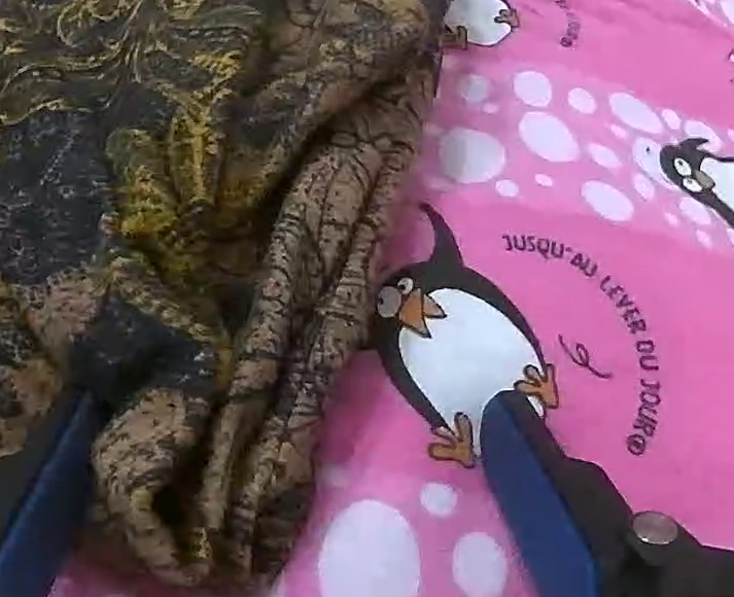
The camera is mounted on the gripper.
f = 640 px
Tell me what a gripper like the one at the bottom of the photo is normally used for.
It is used for grasping and picking up objects.
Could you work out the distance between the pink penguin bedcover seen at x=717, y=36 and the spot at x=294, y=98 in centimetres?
about 19.3 centimetres
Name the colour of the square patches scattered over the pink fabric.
They're round spots, and they're white.
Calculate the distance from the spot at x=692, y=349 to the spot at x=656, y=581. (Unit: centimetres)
about 7.5 centimetres
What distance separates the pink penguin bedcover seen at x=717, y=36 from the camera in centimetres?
about 21.6 centimetres
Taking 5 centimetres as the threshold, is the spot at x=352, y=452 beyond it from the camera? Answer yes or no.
yes
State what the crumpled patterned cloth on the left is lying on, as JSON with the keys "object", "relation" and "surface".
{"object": "crumpled patterned cloth", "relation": "on", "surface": "pink penguin-print fabric"}
